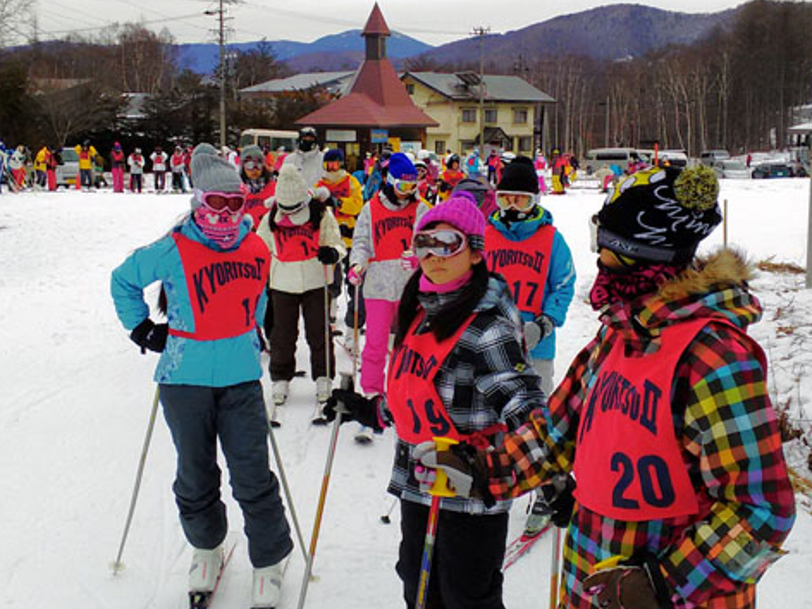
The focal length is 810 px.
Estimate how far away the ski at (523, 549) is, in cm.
463.7
